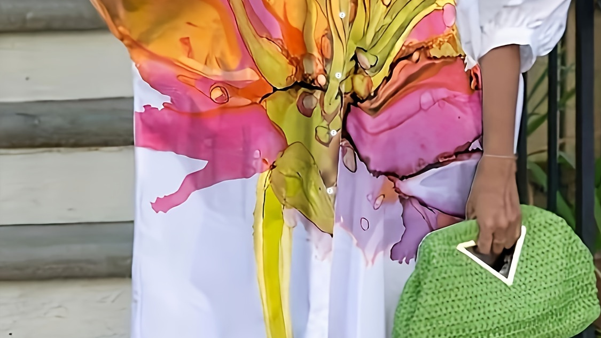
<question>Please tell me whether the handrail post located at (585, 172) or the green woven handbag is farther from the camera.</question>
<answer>handrail post</answer>
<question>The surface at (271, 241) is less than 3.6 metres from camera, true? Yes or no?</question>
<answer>yes</answer>
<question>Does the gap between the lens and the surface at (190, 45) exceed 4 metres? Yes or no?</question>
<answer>no</answer>
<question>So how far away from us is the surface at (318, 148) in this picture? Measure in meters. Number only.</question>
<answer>2.05</answer>
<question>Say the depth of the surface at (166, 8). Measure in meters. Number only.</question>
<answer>2.10</answer>
